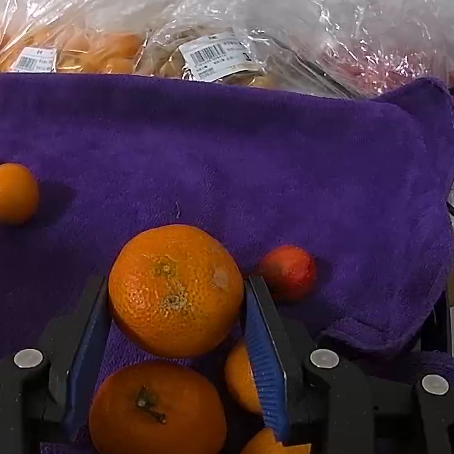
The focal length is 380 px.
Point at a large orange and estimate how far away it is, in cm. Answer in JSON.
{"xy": [174, 290], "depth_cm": 10.0}
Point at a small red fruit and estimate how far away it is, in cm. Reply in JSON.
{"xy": [287, 273], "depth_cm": 14.2}
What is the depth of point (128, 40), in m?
0.294
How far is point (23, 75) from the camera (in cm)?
26.3
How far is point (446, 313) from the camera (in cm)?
10.5
